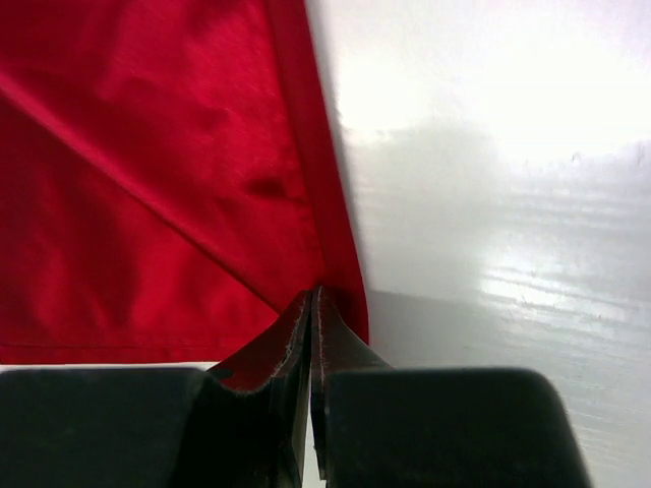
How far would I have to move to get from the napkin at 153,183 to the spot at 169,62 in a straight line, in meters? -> 0.047 m.
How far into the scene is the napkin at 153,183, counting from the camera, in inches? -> 6.4 in.
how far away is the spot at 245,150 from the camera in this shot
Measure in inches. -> 5.8 in.
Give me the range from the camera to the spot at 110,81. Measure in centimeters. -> 15.8 cm.
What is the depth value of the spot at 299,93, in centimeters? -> 13.8 cm.
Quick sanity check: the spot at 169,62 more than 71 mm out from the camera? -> Yes.
